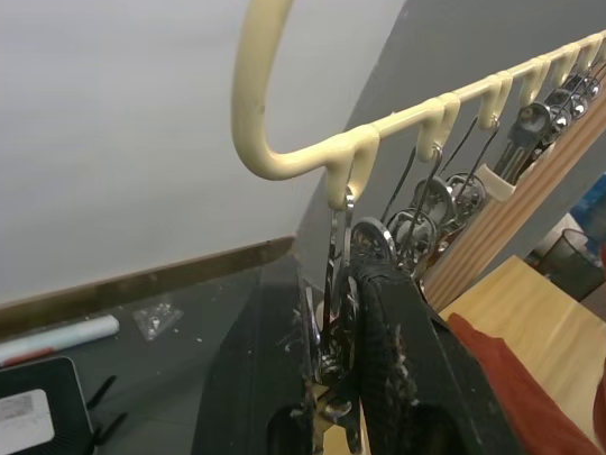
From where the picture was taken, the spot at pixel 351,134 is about 8.7 cm away.
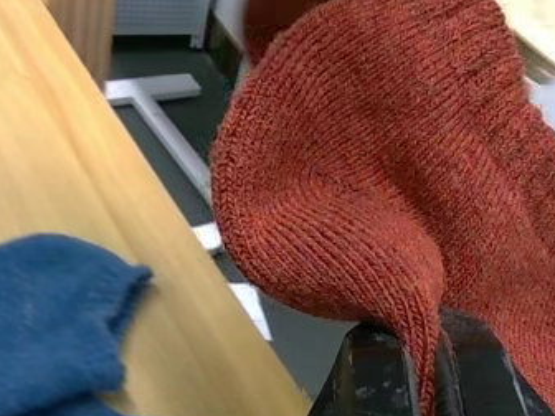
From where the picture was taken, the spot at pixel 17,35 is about 45.8 cm away.
